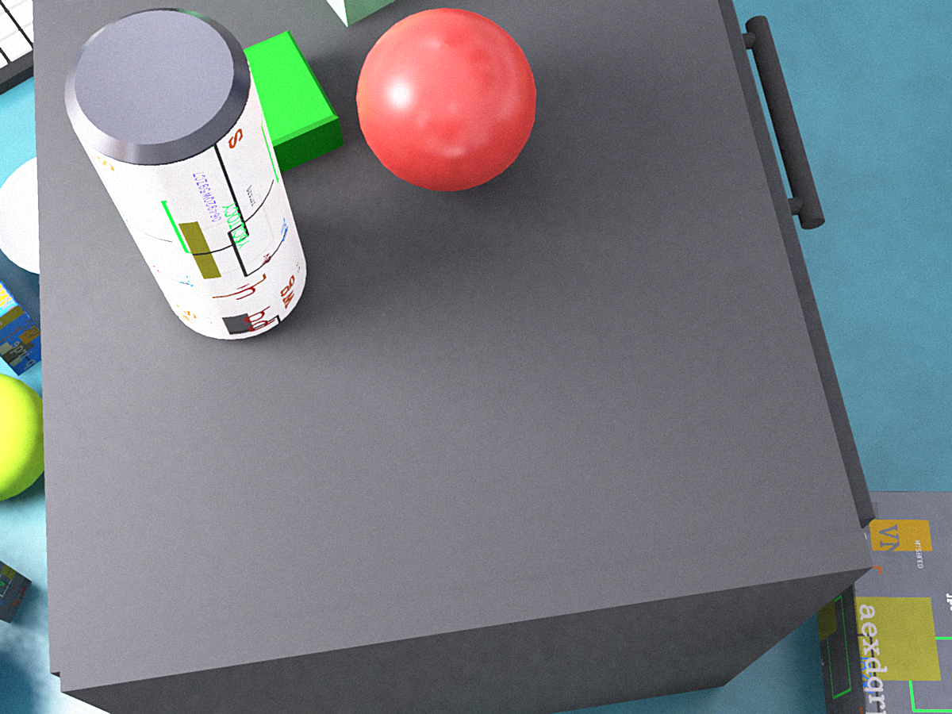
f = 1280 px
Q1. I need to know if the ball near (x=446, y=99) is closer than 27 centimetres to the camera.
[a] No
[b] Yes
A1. a

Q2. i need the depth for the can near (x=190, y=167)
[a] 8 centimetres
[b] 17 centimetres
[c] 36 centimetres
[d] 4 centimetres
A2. c

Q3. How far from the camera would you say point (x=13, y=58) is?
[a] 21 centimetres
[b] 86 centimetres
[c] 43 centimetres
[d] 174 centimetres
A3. b

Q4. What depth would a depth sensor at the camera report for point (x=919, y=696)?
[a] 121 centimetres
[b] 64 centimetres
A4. b

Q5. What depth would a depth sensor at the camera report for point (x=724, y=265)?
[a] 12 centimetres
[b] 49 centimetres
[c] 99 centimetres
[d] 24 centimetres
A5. b

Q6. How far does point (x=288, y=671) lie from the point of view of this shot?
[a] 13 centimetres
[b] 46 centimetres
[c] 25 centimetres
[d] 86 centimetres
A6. b

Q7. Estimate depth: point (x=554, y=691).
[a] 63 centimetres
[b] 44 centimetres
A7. a

